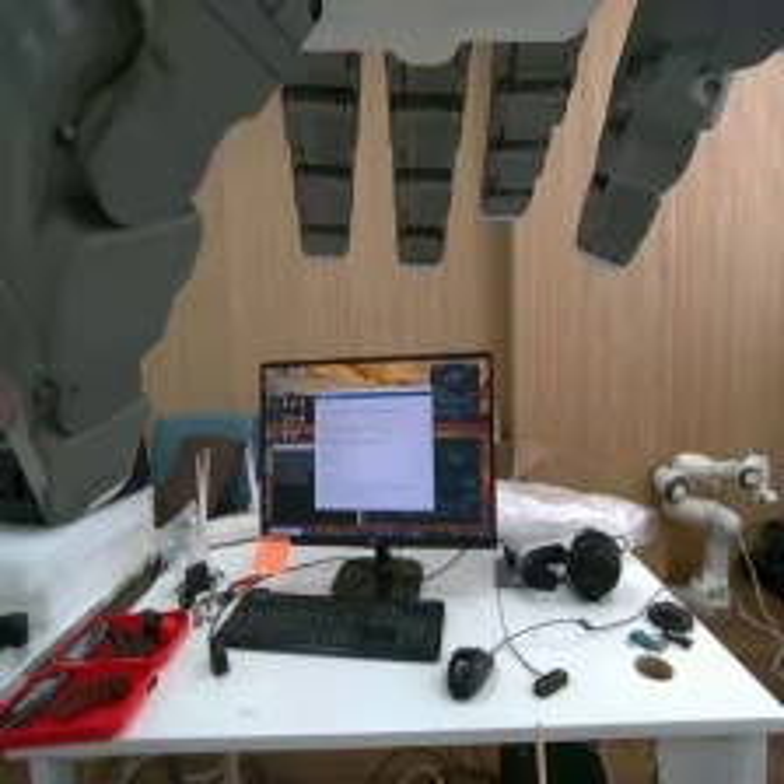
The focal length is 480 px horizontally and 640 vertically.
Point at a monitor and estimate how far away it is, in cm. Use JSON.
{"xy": [376, 456], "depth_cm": 106.7}
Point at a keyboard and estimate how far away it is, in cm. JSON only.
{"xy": [334, 628], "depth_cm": 91.9}
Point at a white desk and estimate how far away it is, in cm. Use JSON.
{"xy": [523, 705], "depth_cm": 74.1}
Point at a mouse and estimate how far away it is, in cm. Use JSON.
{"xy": [470, 673], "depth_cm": 76.7}
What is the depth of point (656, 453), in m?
2.492
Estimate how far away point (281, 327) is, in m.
2.658
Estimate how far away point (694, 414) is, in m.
2.558
